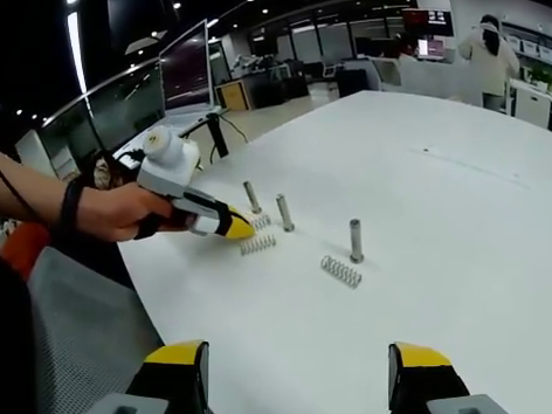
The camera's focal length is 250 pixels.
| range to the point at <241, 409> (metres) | 0.170 |
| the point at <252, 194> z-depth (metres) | 0.399 |
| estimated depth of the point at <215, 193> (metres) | 0.527 |
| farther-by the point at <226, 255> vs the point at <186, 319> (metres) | 0.079 |
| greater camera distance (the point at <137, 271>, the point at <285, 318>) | point at <137, 271> |
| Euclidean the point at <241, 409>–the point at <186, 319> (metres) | 0.139 |
